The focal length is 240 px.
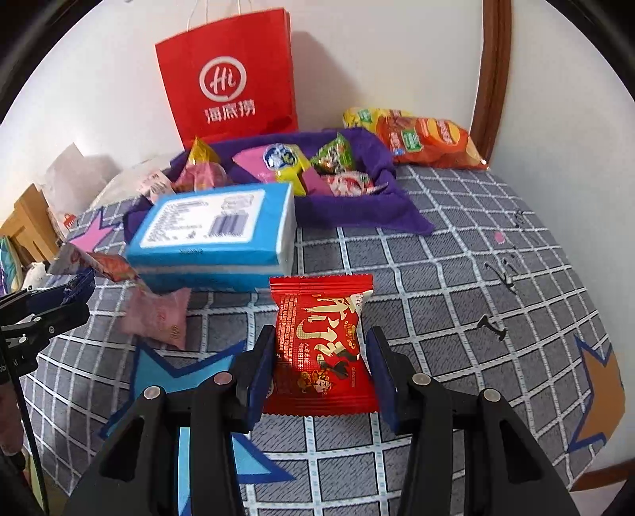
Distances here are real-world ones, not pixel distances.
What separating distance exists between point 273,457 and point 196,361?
0.096 meters

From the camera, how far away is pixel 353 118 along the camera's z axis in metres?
0.394

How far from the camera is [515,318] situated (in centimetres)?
17.2

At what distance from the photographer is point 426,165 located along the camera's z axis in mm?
342

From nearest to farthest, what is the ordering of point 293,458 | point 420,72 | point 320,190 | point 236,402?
point 236,402 < point 293,458 < point 320,190 < point 420,72

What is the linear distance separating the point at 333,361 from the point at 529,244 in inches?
12.20

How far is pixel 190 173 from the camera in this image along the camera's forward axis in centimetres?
25.8

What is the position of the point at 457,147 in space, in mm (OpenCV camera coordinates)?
(225, -205, 325)

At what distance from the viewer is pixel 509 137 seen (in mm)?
395

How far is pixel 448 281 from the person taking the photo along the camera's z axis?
0.206 m

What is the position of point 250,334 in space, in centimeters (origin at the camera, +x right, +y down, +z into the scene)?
(-5.7, 5.0, 18.3)

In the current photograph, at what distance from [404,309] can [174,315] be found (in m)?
0.191

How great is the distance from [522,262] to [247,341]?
0.302m

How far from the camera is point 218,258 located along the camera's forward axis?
0.173 meters

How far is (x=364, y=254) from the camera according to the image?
234 mm

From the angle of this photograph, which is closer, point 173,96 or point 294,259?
point 294,259

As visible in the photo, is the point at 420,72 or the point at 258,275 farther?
the point at 420,72

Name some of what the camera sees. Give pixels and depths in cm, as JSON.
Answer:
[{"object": "purple cloth", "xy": [357, 210], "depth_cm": 24.1}, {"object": "pink packet", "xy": [159, 318], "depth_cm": 17.0}, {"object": "blue box", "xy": [214, 234], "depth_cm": 17.4}, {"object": "red snack packet", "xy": [322, 345], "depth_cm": 10.0}]
